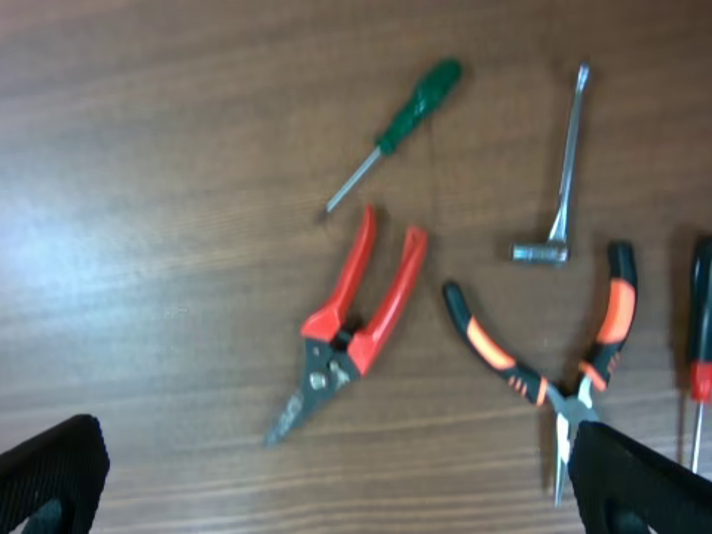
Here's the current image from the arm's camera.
From the viewpoint of this shot, is the surface at (620, 39) under 10 cm away?
A) No B) Yes
A

need distance the surface at (92, 181) to the surface at (620, 39)
A) 53 cm B) 76 cm C) 37 cm
C

The surface at (63, 506) and the surface at (98, 48): distance?
A) 77 cm B) 36 cm
B

I'd like to know which is nearer the camera: the surface at (307, 190) or the surface at (63, 506).
A) the surface at (307, 190) B) the surface at (63, 506)
B

The surface at (98, 48) vs the surface at (689, 335): is the first one nearer the camera?
A) Yes B) No
B

What's the camera depth reading for the surface at (597, 251)?
A) 15 cm B) 31 cm C) 22 cm
B

